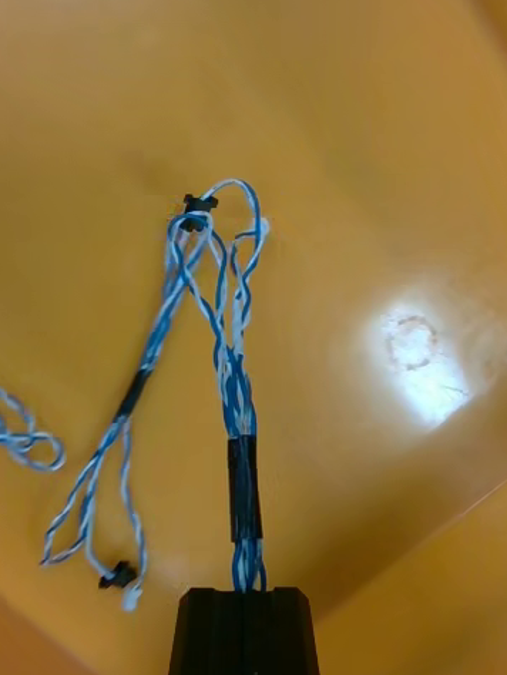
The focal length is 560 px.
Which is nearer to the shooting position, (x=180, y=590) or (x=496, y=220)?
(x=496, y=220)

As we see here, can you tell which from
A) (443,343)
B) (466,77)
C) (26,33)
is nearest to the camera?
(26,33)

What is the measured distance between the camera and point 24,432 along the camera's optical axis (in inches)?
7.75

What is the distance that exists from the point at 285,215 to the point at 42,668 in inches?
7.56

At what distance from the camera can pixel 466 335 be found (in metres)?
0.210

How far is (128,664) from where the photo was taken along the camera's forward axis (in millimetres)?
232

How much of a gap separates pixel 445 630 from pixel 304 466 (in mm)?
75

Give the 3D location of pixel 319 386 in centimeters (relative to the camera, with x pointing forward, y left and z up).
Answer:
(20.7, -2.4, -1.8)

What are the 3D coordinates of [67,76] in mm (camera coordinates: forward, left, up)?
(169, 57, 80)

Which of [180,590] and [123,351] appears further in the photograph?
[180,590]

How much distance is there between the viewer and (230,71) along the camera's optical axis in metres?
0.175

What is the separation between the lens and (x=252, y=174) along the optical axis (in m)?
0.184

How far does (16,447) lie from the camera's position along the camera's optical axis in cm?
19.8

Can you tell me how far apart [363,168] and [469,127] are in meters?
0.039

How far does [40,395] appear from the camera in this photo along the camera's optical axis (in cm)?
19.4

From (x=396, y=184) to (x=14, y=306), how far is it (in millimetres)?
135

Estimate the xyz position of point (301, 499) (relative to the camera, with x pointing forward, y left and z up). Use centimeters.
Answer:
(21.9, -1.8, -6.3)

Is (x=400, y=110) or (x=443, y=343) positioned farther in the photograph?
(x=443, y=343)

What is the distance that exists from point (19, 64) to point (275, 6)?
80mm

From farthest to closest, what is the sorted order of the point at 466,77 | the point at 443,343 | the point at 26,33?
the point at 443,343
the point at 466,77
the point at 26,33

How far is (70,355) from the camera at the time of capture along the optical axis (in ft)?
0.629

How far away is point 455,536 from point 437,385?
6.4 centimetres

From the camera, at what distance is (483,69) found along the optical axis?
0.184m
